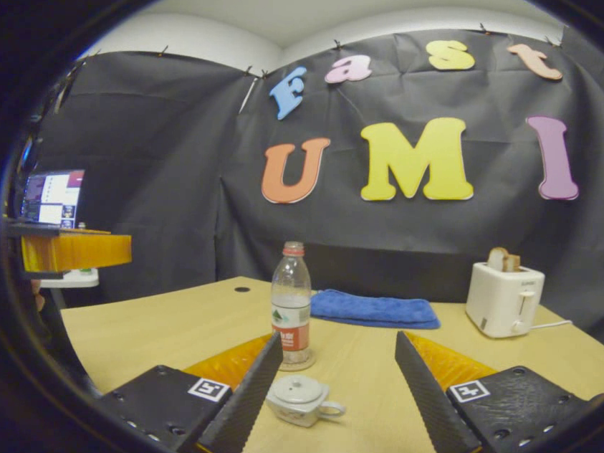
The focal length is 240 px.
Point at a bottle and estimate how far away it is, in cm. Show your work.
Location: (291, 288)
Opposite edges: (272, 306), (310, 305)
Apparent span = √((310 - 272)² + (306 - 305)²) = 38 px
True span ≈ 5.8 cm
Depth = focal length × true span / apparent span = 240 × 5.8 / 38 = 36.6 cm
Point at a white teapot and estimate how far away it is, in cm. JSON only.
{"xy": [297, 394], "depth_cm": 19.9}
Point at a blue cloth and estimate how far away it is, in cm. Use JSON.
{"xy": [338, 306], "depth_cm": 63.5}
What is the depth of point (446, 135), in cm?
58.0
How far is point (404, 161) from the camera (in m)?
0.663
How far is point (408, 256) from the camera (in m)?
0.687
